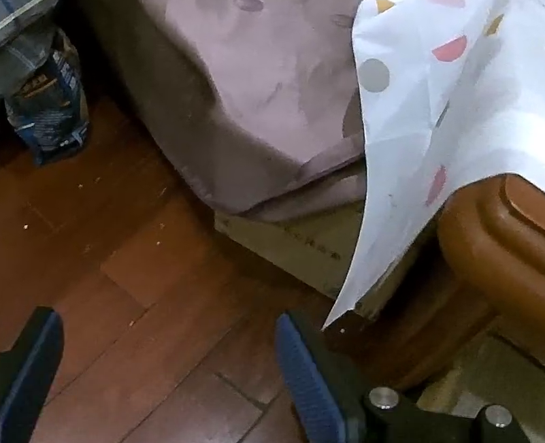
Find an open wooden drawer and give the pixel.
not visible
Please tell me the depth of the reddish wooden floor @ (53, 276) as seen from the camera. Report lengths in centimetres. A rough figure will do.
60 cm
Compute the depth of the spot at (58, 430) in camera coordinates. Report lengths in centimetres. A rough figure will do.
46 cm
